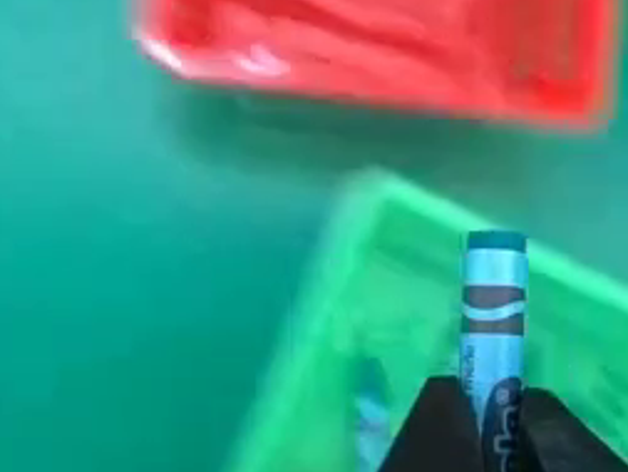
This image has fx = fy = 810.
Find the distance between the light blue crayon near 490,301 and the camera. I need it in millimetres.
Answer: 101
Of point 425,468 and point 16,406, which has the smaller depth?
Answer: point 425,468
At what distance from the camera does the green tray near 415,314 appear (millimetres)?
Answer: 240
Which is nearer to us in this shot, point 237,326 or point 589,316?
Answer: point 589,316
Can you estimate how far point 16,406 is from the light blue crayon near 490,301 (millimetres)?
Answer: 174
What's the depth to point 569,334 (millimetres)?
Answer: 219
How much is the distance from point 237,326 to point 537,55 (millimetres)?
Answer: 115
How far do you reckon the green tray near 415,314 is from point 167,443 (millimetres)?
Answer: 81
